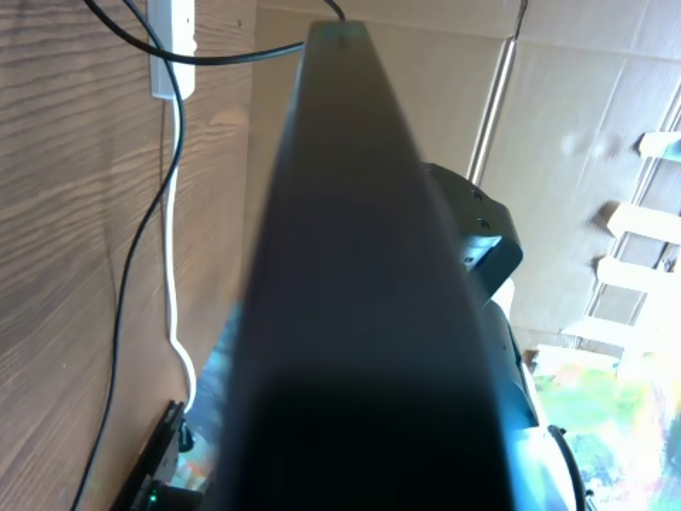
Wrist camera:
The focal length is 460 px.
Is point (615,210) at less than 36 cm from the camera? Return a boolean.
False
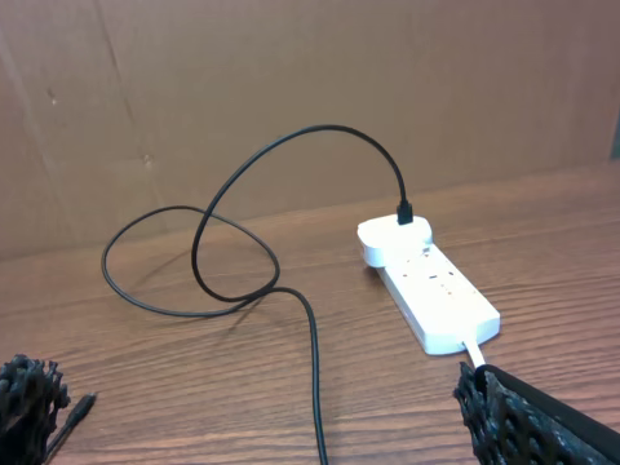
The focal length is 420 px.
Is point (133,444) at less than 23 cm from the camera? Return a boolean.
False
